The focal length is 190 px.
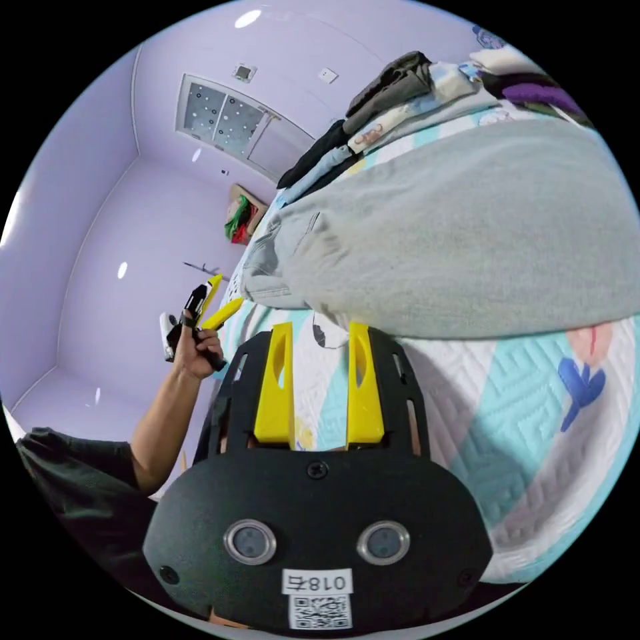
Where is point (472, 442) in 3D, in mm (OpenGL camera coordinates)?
(94, -72, -81)

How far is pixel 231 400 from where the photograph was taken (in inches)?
2.81

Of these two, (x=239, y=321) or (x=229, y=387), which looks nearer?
(x=229, y=387)

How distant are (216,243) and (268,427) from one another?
2.482m

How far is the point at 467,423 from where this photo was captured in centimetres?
8.7

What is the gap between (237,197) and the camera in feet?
5.912

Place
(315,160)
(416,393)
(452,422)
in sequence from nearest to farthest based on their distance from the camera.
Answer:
1. (416,393)
2. (452,422)
3. (315,160)

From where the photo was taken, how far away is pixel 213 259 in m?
1.952

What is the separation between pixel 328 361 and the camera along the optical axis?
0.202m

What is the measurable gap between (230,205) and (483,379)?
2574 mm

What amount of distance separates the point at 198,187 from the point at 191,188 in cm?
9.6

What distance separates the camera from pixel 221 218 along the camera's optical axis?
1.913 metres

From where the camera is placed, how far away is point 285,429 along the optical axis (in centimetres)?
6.1

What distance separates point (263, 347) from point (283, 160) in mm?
1960

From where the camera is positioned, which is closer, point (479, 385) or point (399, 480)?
point (399, 480)

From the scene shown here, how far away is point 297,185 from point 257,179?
1.701m

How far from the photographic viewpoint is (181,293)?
1.810 m

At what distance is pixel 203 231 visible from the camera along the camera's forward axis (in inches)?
72.04

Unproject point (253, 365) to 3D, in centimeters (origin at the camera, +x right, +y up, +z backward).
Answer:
(-3.2, -1.8, -8.5)

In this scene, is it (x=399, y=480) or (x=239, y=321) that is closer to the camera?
(x=399, y=480)

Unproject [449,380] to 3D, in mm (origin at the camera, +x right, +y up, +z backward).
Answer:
(88, -37, -109)

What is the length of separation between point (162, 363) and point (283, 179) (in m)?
2.380

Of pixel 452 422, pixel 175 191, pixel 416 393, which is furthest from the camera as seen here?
pixel 175 191
